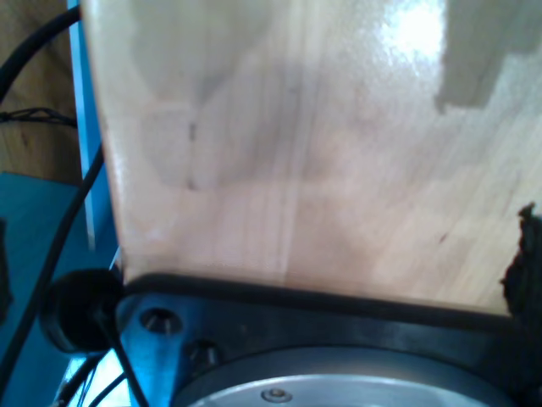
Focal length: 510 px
Q: Which lies at a shorter distance from the camera: the point at (96,242) or the point at (404,360)? Format: JSON
A: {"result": "point at (404,360)"}
Q: Which lies at a shorter distance from the camera: the point at (190,331) or the point at (527,135)? Format: JSON
A: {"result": "point at (527,135)"}
Q: Which lies at a shorter distance from the camera: the point at (467,97) or the point at (145,271)? Format: JSON
A: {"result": "point at (467,97)"}
Q: Please tell me the depth of the point at (473,270) as seen from the camera. Give it in inches. Format: JSON
A: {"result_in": 5.1}
